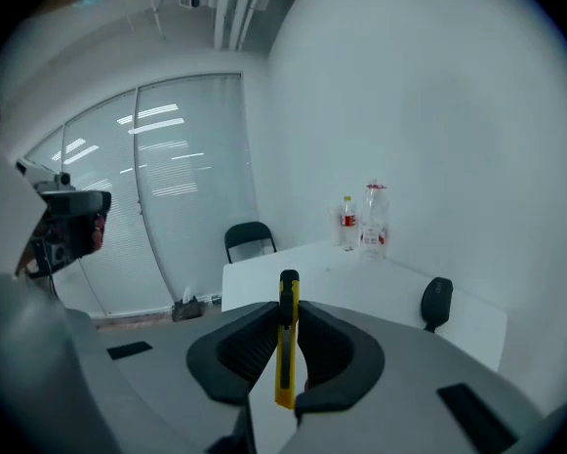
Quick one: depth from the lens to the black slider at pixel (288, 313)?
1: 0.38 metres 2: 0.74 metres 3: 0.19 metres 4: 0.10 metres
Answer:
4: 0.10 metres
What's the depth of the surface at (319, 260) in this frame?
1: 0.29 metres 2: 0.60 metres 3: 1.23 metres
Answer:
2: 0.60 metres
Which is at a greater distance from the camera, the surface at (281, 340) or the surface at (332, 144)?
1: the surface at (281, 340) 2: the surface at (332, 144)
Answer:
2: the surface at (332, 144)
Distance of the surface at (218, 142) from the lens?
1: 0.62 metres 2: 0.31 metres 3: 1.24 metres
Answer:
3: 1.24 metres
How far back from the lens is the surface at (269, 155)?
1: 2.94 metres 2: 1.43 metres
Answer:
2: 1.43 metres
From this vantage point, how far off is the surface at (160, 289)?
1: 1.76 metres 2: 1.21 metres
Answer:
2: 1.21 metres
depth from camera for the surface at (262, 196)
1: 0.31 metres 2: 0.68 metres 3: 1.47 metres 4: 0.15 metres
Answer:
3: 1.47 metres
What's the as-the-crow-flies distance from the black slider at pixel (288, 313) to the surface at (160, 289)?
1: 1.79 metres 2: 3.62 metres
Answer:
1: 1.79 metres
